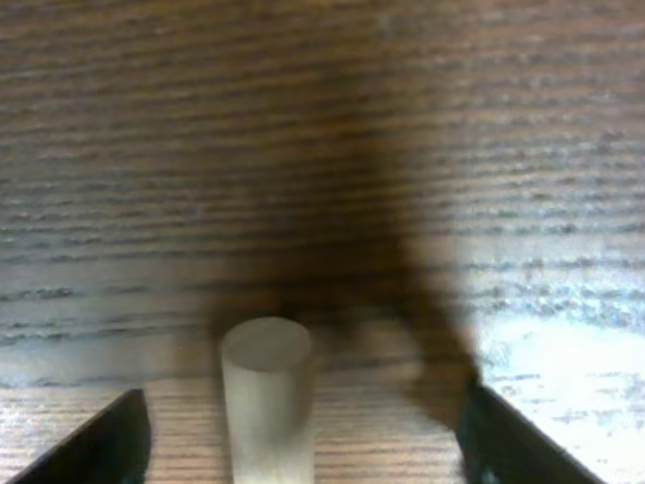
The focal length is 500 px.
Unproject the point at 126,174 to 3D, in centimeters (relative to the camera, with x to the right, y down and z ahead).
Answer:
(-3.4, -1.2, 8.6)

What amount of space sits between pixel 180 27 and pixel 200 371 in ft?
0.208

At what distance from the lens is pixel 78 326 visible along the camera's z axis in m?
0.097

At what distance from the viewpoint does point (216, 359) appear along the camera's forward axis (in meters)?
0.098

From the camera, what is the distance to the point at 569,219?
0.085 metres

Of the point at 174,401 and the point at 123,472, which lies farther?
the point at 174,401

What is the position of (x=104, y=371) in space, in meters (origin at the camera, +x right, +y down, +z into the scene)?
(-0.044, 0.026, 0.100)

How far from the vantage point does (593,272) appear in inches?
3.49

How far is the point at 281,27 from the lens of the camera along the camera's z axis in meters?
0.076

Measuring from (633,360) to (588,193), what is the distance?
3.4cm

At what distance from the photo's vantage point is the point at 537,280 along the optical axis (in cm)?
9.0

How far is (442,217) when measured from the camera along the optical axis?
8.6 cm

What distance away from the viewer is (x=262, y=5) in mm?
75

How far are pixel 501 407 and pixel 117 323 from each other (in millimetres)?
71

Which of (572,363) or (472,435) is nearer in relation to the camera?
(472,435)

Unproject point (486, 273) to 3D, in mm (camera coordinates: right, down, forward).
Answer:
(28, 5, 89)

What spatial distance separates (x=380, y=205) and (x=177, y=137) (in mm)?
36

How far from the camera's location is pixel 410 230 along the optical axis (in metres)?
0.087

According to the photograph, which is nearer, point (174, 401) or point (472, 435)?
point (472, 435)

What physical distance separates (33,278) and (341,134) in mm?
65
